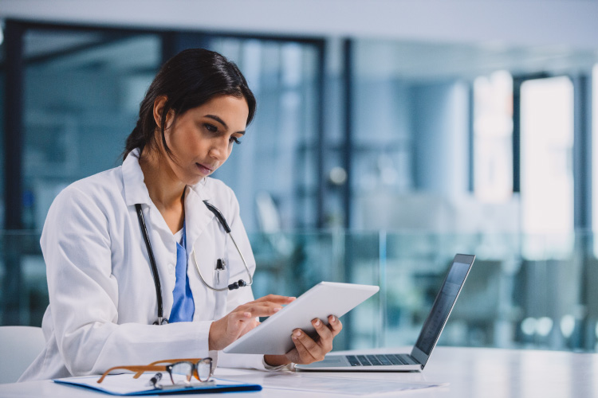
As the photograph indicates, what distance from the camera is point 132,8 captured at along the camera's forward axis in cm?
454

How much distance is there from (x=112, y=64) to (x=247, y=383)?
12.8 ft

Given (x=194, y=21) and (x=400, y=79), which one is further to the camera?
(x=400, y=79)

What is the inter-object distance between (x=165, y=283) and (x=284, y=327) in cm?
40

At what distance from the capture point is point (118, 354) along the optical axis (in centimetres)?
132

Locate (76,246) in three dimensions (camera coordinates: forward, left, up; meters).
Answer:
(1.40, 0.46, -0.10)

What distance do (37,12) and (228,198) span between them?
3149 mm

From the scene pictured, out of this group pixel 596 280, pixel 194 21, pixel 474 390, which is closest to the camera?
pixel 474 390

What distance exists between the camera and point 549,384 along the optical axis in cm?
126

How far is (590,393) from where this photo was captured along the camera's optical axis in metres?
1.17

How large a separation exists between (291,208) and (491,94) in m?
4.43

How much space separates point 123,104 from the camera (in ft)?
15.4

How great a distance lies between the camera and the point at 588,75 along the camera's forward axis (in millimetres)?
7211

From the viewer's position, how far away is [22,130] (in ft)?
14.6

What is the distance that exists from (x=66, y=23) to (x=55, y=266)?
3532mm

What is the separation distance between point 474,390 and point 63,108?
4.01m

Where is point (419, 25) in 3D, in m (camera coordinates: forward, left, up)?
(5.08, -0.90, 1.29)

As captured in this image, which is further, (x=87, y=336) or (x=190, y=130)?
(x=190, y=130)

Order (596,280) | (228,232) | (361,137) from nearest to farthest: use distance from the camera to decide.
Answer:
(228,232) < (596,280) < (361,137)

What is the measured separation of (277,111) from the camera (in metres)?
5.58

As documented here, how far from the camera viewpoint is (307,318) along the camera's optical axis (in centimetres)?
127

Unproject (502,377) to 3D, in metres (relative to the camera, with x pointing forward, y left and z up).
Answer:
(1.33, -0.40, -0.35)
